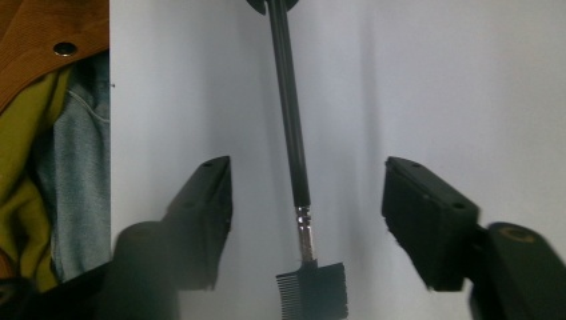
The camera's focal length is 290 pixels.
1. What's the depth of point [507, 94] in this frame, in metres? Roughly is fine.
0.14 metres.
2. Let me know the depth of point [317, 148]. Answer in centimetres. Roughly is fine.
15 centimetres.
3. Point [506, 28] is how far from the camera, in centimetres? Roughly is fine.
14 centimetres.
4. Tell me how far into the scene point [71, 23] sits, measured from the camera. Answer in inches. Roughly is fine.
9 inches.
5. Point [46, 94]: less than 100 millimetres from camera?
No.
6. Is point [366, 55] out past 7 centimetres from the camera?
Yes.
